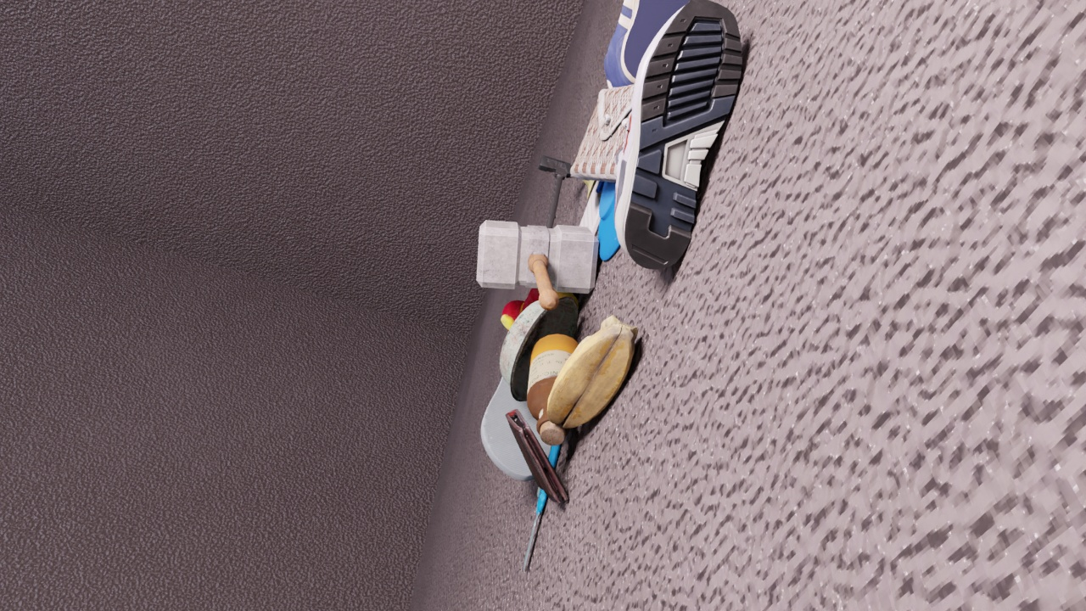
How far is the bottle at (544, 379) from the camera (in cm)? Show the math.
Endpoints: (559, 334), (544, 443)
Real size ≈ 13.5 cm
Size in the image = √((559 - 544)² + (443 - 334)²) = 110 px
Focal length ≈ 780 px
Depth = focal length · real size / size in the image = 780 · 13.5 / 110 = 95.7 cm
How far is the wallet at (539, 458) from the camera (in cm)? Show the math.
Endpoints: (508, 412), (562, 505)
Real size ≈ 12.7 cm
Size in the image = √((562 - 508)² + (505 - 412)²) = 108 px
Depth = focal length · real size / size in the image = 780 · 12.7 / 108 = 91.7 cm
